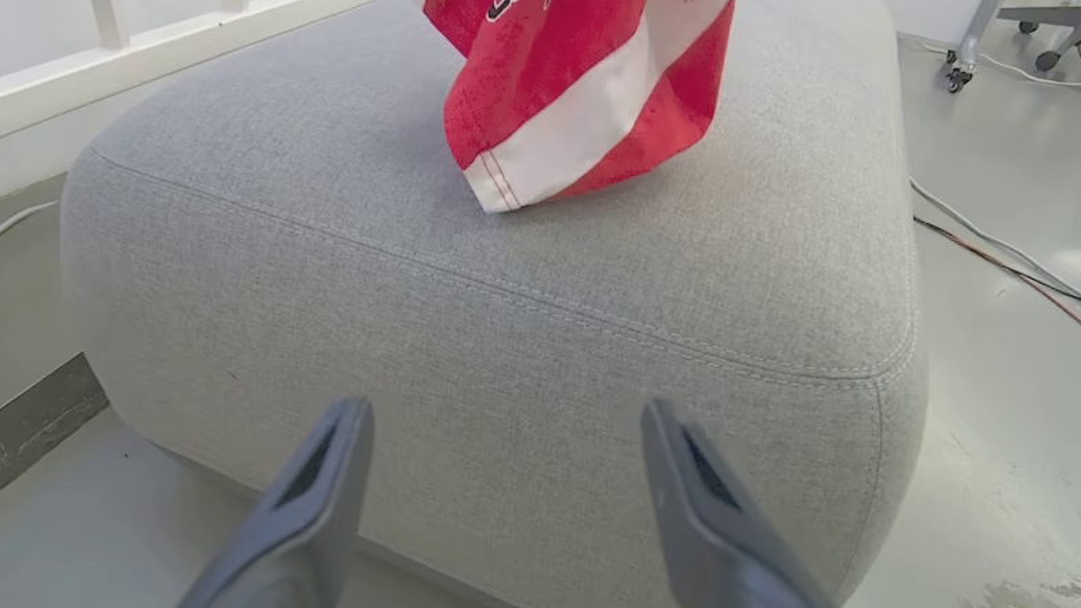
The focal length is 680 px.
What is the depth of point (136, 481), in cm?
59.6
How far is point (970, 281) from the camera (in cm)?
100.5
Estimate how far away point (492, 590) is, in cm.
42.5
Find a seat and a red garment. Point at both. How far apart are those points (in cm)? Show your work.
Seat: at (566, 323), depth ≈ 31.9 cm
Red garment: at (595, 43), depth ≈ 30.5 cm
Offset across the image ≈ 12.7 cm
Depth offset = 31.9 − 30.5 = 1.4 cm
Total distance = √(offset across the image² + depth offset²) = √(12.7² + 1.4²) = 12.8 cm
